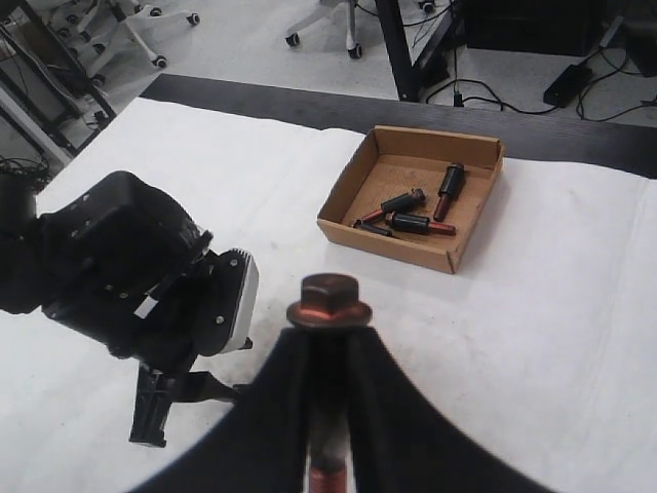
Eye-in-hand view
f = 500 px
Report the depth value at point 273,392. (in cm)
9cm

Which object lies further away from the lens, point 638,198 or point 106,342?
point 638,198

Could you estimate how far point 71,78 is from the camera? (in cm)
250cm

